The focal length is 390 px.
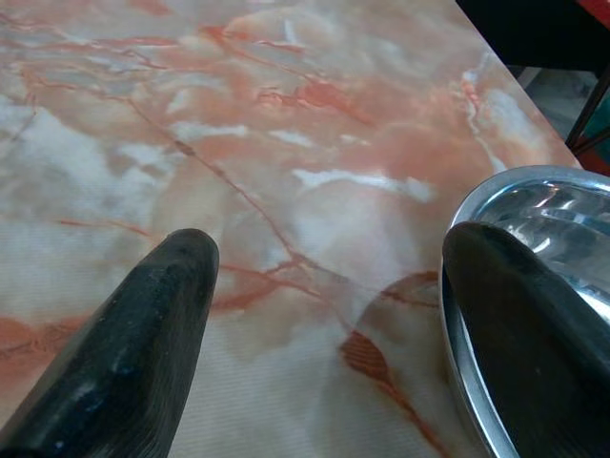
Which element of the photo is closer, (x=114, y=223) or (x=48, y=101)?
(x=114, y=223)

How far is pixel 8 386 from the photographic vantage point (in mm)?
121

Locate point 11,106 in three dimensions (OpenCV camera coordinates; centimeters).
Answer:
(-14.1, -5.8, 18.3)

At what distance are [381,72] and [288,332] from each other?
0.642ft

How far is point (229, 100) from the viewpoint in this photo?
0.707ft

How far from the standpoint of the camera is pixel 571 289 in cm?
7.0

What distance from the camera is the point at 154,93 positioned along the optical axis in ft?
0.681

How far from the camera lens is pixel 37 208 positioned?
155 mm

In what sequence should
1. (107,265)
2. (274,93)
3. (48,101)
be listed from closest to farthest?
(107,265), (48,101), (274,93)

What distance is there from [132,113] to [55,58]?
59 millimetres

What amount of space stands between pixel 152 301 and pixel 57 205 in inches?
4.79

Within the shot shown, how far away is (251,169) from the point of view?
0.190m

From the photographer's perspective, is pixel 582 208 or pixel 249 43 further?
pixel 249 43

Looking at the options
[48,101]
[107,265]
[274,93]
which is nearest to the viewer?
[107,265]

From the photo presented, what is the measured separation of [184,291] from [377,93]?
210 mm

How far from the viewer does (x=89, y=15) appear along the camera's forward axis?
0.773 feet

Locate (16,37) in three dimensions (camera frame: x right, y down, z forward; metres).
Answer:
(-0.160, -0.105, 0.211)

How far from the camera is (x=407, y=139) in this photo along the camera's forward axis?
0.226 meters

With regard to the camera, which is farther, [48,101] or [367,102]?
[367,102]

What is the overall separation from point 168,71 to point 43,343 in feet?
0.518

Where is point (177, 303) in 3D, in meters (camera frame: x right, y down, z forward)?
(-0.023, 0.014, 0.069)

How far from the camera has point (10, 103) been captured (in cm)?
18.4

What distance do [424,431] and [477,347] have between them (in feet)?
0.208
